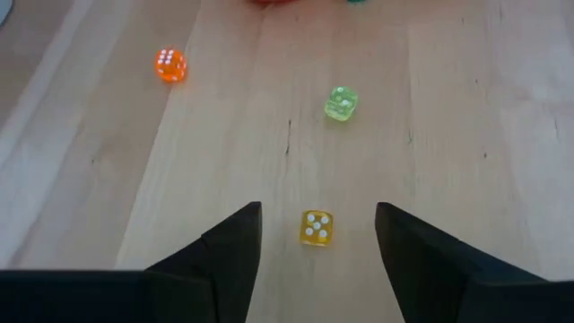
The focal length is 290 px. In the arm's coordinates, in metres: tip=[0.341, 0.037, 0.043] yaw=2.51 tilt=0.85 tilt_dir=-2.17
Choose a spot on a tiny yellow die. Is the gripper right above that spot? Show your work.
Tiny yellow die: pixel (316, 227)
Spot straight below the gripper: (313, 240)
Gap right in the picture ≈ 0.002 m
Gap up in the picture ≈ 0.006 m
Picture right, in the arm's axes = (cos(yaw), sin(yaw)) = (cos(2.51), sin(2.51)) = (-0.807, 0.590)
Picture up, in the arm's axes = (-sin(yaw), cos(yaw)) = (-0.590, -0.807)
Move = gap right · picture right + gap up · picture up = 0.002 · (-0.807, 0.590) + 0.006 · (-0.590, -0.807) = (-0.005, -0.004) m
Goal = tip + move = (0.341, 0.037) + (-0.005, -0.004) = (0.336, 0.033) m
Length of the move = √((-0.005)² + (-0.004)²) = 0.006 m
Lined up (within 0.02 m)? 0.006 < 0.02, so yes
